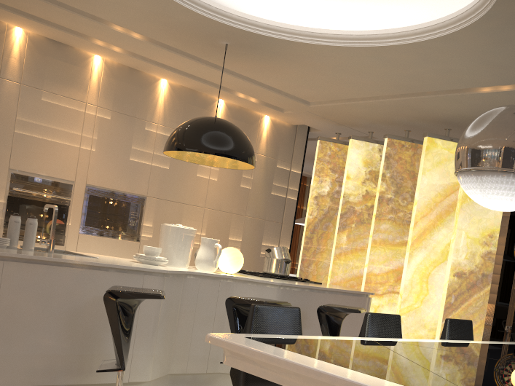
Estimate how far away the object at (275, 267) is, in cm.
590.5
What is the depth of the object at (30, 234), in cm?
403.8
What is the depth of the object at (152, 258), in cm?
474.6
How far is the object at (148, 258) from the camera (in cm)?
474.6
